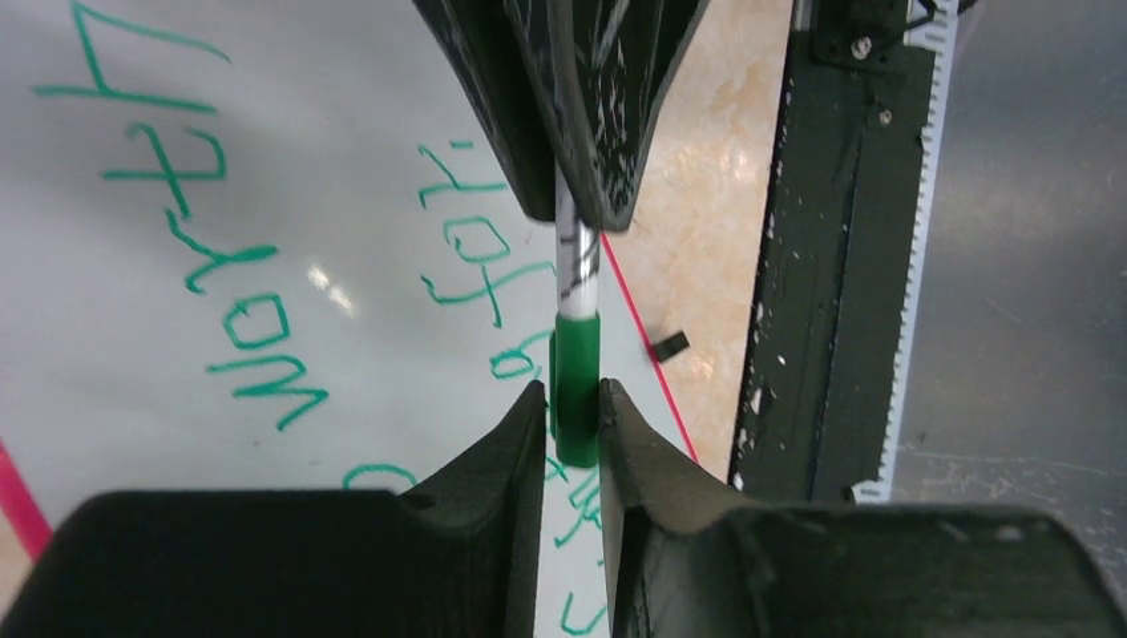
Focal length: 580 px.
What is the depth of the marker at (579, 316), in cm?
13.8
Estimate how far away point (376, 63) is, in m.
0.267
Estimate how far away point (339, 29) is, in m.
0.255
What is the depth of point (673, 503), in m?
0.076
